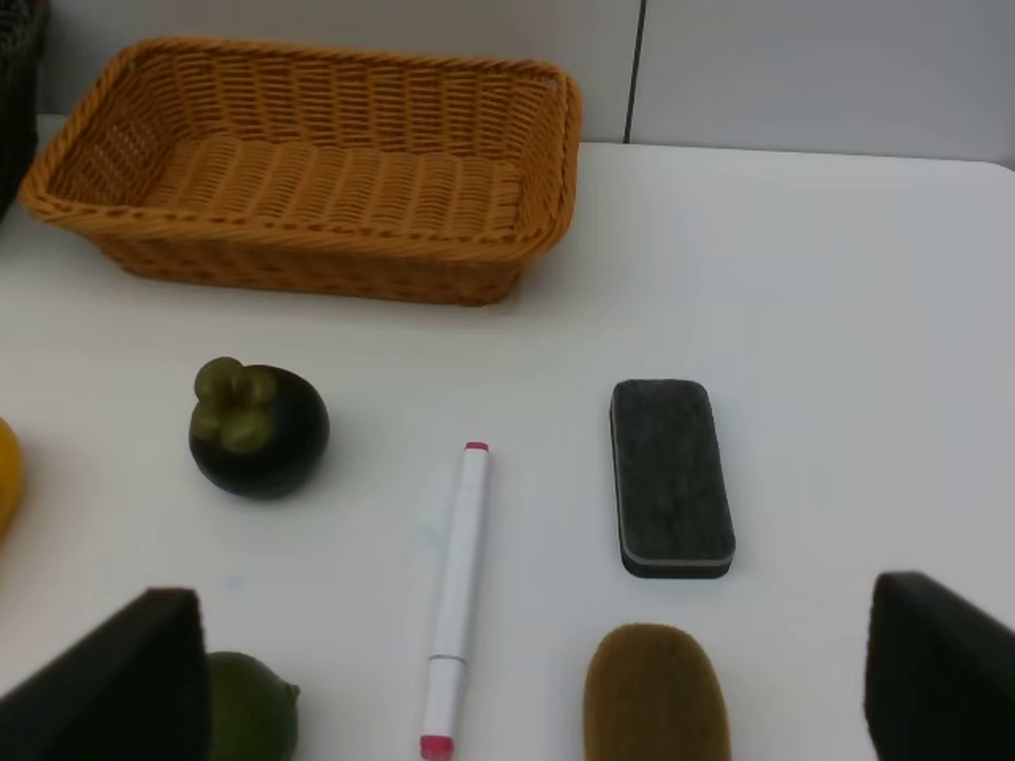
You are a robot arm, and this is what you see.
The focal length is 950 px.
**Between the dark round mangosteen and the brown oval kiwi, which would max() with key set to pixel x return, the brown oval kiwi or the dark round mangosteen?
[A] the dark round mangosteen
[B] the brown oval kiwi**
B

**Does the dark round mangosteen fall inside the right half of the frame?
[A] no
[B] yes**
A

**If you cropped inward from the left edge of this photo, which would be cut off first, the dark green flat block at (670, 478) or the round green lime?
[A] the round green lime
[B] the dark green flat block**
A

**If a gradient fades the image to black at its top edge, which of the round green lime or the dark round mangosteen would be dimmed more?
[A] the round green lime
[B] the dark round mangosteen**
B

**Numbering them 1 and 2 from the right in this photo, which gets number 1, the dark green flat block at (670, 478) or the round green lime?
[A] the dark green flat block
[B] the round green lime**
A

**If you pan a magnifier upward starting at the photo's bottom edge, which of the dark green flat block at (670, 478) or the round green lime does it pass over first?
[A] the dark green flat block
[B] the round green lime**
B

